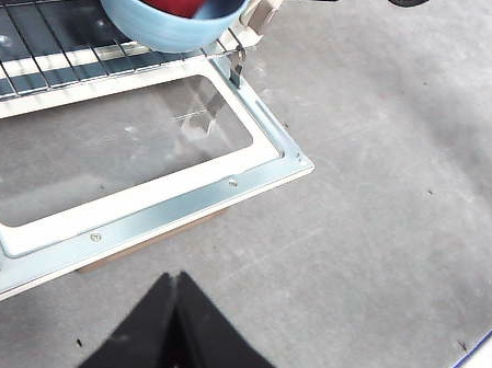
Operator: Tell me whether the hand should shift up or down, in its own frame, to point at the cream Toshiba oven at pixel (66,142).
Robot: Down.
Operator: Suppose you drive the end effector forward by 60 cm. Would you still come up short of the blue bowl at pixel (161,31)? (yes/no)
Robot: No.
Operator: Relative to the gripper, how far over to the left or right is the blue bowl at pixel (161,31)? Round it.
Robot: Left 1 cm.
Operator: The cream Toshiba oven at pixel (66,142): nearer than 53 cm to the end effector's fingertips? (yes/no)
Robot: Yes.
